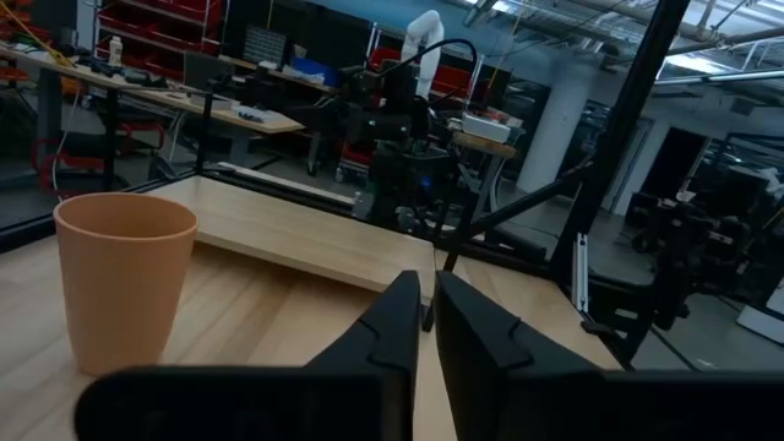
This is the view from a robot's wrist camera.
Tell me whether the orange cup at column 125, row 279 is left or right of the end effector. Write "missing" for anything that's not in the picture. Left
